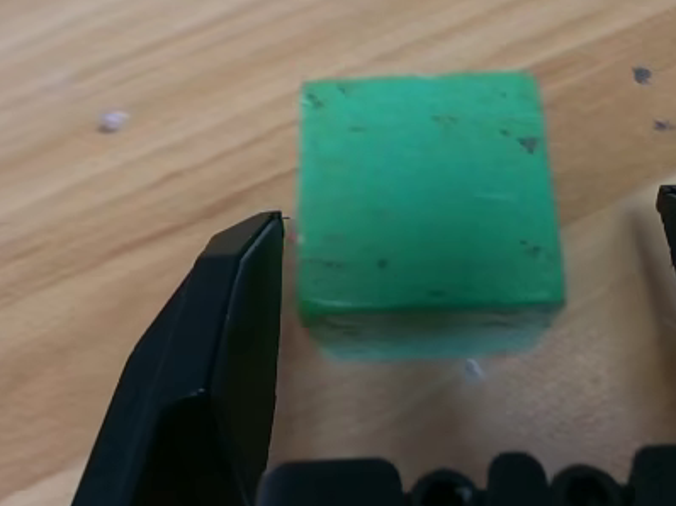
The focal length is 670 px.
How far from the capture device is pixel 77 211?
0.15 metres

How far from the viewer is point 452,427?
12.9cm

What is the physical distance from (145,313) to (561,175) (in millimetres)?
94

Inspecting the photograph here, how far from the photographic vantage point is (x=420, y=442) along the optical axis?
5.07 inches

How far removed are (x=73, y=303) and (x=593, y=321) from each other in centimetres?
10.7

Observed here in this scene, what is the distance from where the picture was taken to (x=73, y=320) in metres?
0.15

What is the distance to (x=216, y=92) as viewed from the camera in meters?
0.16

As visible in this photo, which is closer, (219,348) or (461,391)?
(219,348)

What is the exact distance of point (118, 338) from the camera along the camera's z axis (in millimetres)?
144

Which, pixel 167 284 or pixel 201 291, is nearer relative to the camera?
pixel 201 291

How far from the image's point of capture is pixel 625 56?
0.15 meters

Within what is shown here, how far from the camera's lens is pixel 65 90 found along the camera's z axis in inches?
6.52

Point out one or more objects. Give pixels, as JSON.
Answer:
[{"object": "green block", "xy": [427, 201]}]

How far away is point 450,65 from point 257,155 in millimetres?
51

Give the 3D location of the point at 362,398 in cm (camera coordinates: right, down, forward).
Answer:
(0.5, 2.8, 13.3)

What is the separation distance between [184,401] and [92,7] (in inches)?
5.16

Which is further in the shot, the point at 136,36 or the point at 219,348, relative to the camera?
the point at 136,36

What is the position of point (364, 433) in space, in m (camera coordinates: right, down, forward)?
(0.005, 0.034, 0.131)
